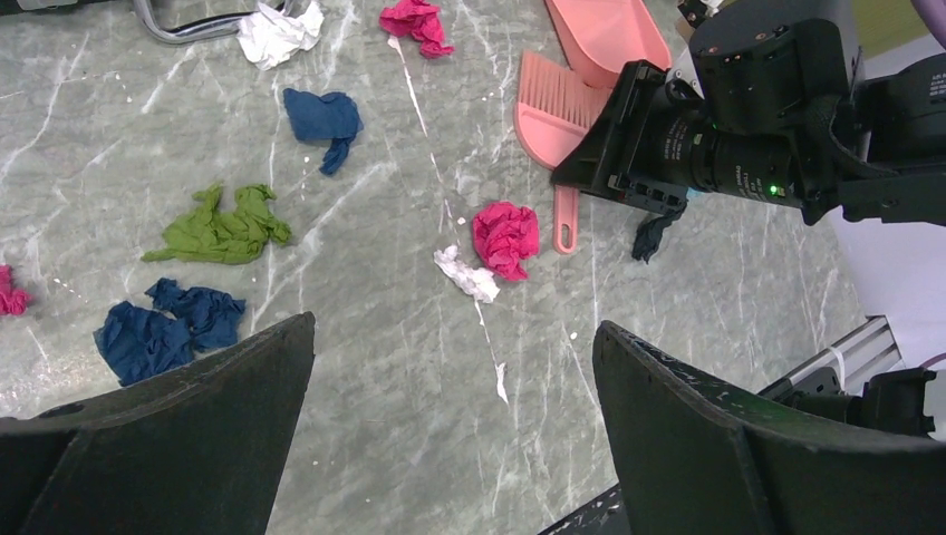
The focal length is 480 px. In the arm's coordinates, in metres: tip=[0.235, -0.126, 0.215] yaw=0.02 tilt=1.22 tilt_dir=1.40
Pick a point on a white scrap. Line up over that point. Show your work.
White scrap: at (474, 281)
Where the gripper would land: (320, 370)
Offset right in the image ≈ 0.108 m
Offset up in the image ≈ 0.074 m
Image right, in the arm's axes = (cos(yaw), sin(yaw)) = (cos(0.02), sin(0.02)) = (1.000, 0.020)
Image up, in the arm's axes = (-sin(yaw), cos(yaw)) = (-0.020, 1.000)
Move = offset right * image right + offset up * image up = 0.108 * (1.000, 0.020) + 0.074 * (-0.020, 1.000) = (0.107, 0.076) m
New position = tip + move = (0.235, -0.126) + (0.107, 0.076) = (0.342, -0.050) m
Length of the move = sqrt(0.107^2 + 0.076^2) = 0.131 m
Lined up to begin with (within 0.02 m)? 0.131 >= 0.02, so no
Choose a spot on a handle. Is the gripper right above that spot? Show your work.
Handle: at (562, 203)
Where the gripper would land: (320, 370)
Offset right in the image ≈ 0.201 m
Offset up in the image ≈ 0.162 m
Image right, in the arm's axes = (cos(yaw), sin(yaw)) = (cos(0.02), sin(0.02)) = (1.000, 0.020)
Image up, in the arm's axes = (-sin(yaw), cos(yaw)) = (-0.020, 1.000)
Move = offset right * image right + offset up * image up = 0.201 * (1.000, 0.020) + 0.162 * (-0.020, 1.000) = (0.198, 0.166) m
New position = tip + move = (0.235, -0.126) + (0.198, 0.166) = (0.433, 0.040) m
Length of the move = sqrt(0.198^2 + 0.166^2) = 0.258 m
Lined up (within 0.02 m)? 0.258 >= 0.02, so no
